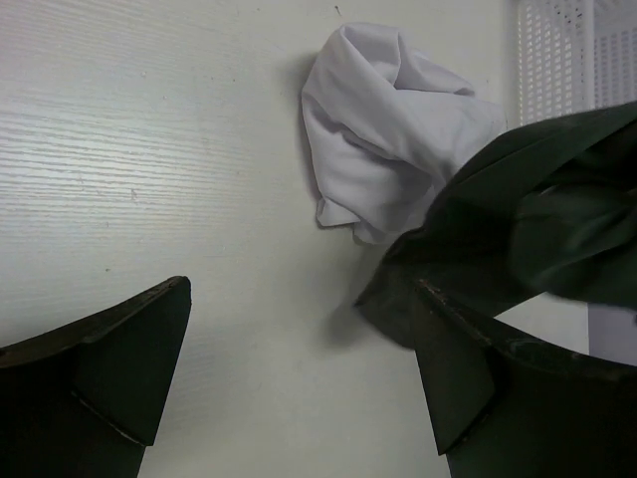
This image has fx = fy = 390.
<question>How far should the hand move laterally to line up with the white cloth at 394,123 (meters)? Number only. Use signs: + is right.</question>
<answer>+0.068</answer>
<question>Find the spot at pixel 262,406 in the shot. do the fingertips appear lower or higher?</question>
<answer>higher</answer>
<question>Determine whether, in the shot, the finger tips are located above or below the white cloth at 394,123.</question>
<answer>below</answer>
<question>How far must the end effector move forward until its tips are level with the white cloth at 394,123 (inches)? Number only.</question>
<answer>7.0</answer>
